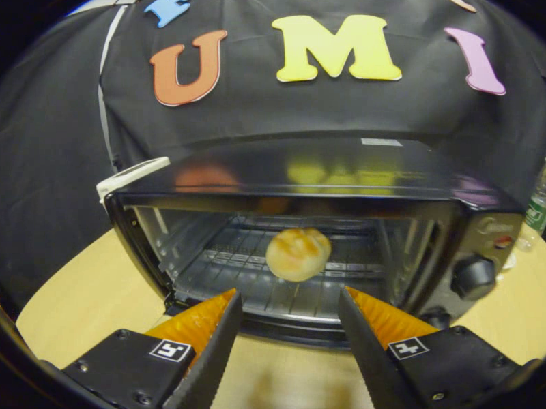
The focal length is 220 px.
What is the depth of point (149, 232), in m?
0.20
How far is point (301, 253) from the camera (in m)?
0.23
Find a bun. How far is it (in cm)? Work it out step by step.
Position in the image: (299, 249)
Edge pixels: (265, 256), (329, 253)
Size in the image = sqrt((329 - 265)^2 + (256 - 253)^2) = 64 px
Physical size ≈ 7.2 cm
Depth = focal length * physical size / size in the image = 220 * 7.2 / 64 = 24.8 cm
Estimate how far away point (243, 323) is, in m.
0.21
